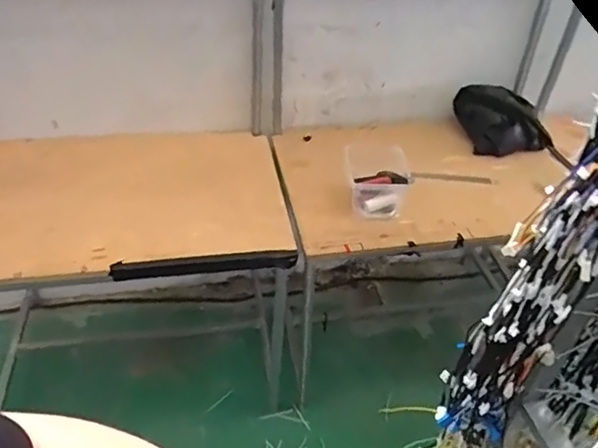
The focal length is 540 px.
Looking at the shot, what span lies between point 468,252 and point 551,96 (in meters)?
0.770

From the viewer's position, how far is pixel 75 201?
4.743 ft

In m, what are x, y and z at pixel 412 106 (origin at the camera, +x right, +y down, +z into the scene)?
(0.378, -0.392, 1.796)

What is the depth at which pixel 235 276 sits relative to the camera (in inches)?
81.24

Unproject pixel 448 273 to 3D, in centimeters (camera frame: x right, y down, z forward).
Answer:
(62.6, 20.8, 225.4)

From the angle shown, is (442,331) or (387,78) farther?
(442,331)

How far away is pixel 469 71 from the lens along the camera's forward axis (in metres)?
1.727

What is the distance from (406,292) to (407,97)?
2.551 feet

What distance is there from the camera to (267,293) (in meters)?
2.054

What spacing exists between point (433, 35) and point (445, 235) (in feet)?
2.180

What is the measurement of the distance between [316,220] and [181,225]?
0.380 m

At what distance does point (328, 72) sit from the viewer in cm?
174.6

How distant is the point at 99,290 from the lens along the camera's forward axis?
76.05 inches

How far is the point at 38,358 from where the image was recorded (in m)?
1.676

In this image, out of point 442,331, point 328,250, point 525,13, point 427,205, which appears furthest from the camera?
point 442,331

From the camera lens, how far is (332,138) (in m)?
1.719

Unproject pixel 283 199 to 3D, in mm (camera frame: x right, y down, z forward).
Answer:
(-44, -68, 1517)

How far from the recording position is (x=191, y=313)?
77.06 inches

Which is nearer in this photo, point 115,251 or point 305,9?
point 115,251

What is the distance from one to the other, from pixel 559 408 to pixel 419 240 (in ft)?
1.659

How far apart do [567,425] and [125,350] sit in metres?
1.288

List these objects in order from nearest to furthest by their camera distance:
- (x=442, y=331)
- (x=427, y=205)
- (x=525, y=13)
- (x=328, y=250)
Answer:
(x=328, y=250), (x=427, y=205), (x=525, y=13), (x=442, y=331)

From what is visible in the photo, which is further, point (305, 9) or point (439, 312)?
point (439, 312)
